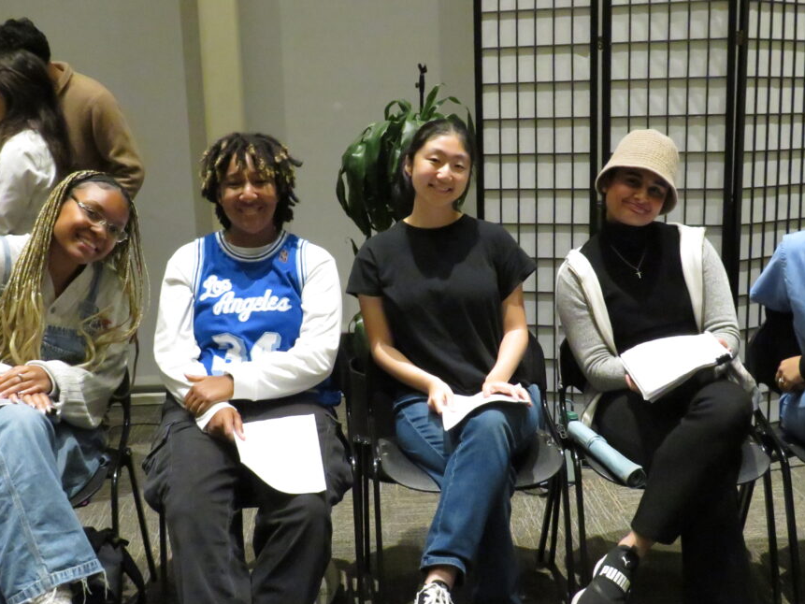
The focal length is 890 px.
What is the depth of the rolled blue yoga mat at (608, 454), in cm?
224.6
